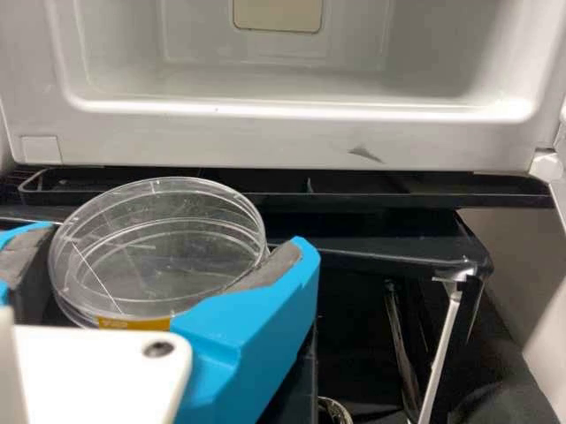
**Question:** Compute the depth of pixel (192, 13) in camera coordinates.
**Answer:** 44.4 centimeters.

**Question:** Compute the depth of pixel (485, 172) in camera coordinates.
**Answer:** 25.8 centimeters.

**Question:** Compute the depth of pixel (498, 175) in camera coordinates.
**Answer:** 26.6 centimeters.

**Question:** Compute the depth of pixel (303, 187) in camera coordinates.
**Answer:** 25.1 centimeters.

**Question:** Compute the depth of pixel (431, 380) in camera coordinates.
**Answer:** 26.8 centimeters.

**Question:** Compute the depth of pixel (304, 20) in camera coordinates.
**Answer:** 46.1 centimeters.

